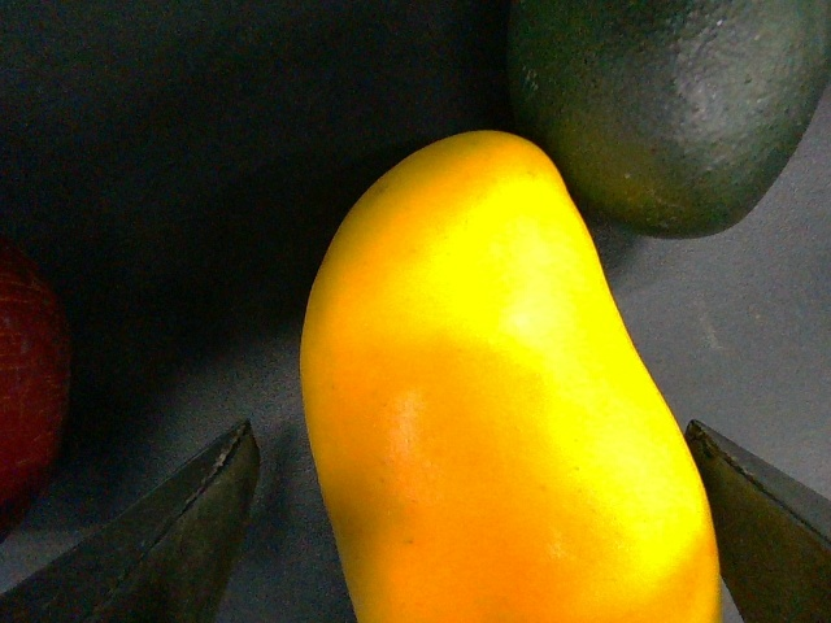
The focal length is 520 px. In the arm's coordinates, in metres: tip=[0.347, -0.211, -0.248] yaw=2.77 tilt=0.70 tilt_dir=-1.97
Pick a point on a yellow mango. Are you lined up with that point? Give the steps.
Yellow mango: pixel (494, 415)
Where the gripper would land, going straight down: (456, 433)
Offset right in the image ≈ 0.002 m
Offset up in the image ≈ 0.004 m
Image right, in the arm's axes = (cos(yaw), sin(yaw)) = (cos(2.77), sin(2.77)) = (-0.932, 0.363)
Image up, in the arm's axes = (-sin(yaw), cos(yaw)) = (-0.363, -0.932)
Move = offset right × image right + offset up × image up = 0.002 × (-0.932, 0.363) + 0.004 × (-0.363, -0.932) = (-0.003, -0.003) m
New position = tip + move = (0.347, -0.211) + (-0.003, -0.003) = (0.344, -0.214) m
Distance to move = √((-0.003)² + (-0.003)²) = 0.004 m
Lined up (within 0.02 m)? 0.004 < 0.02, so yes
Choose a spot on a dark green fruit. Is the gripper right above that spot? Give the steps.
Dark green fruit: pixel (662, 105)
Where the gripper would land, going straight down: (456, 433)
Offset right in the image ≈ 0.030 m
Offset up in the image ≈ 0.053 m
Image right, in the arm's axes = (cos(yaw), sin(yaw)) = (cos(2.77), sin(2.77)) = (-0.932, 0.363)
Image up, in the arm's axes = (-sin(yaw), cos(yaw)) = (-0.363, -0.932)
Move = offset right × image right + offset up × image up = 0.030 × (-0.932, 0.363) + 0.053 × (-0.363, -0.932) = (-0.047, -0.039) m
New position = tip + move = (0.347, -0.211) + (-0.047, -0.039) = (0.300, -0.250) m
Distance to move = √((-0.047)² + (-0.039)²) = 0.061 m
Lined up (within 0.02 m)? 0.061 ≥ 0.02, so no
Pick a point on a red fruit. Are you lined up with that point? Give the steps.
Red fruit: pixel (26, 377)
Where the gripper would land, going straight down: (456, 433)
Offset right in the image ≈ -0.074 m
Offset up in the image ≈ 0.009 m
Image right, in the arm's axes = (cos(yaw), sin(yaw)) = (cos(2.77), sin(2.77)) = (-0.932, 0.363)
Image up, in the arm's axes = (-sin(yaw), cos(yaw)) = (-0.363, -0.932)
Move = offset right × image right + offset up × image up = -0.074 × (-0.932, 0.363) + 0.009 × (-0.363, -0.932) = (0.066, -0.035) m
New position = tip + move = (0.347, -0.211) + (0.066, -0.035) = (0.413, -0.246) m
Distance to move = √(0.066² + (-0.035)²) = 0.075 m
Lined up (within 0.02 m)? 0.075 ≥ 0.02, so no
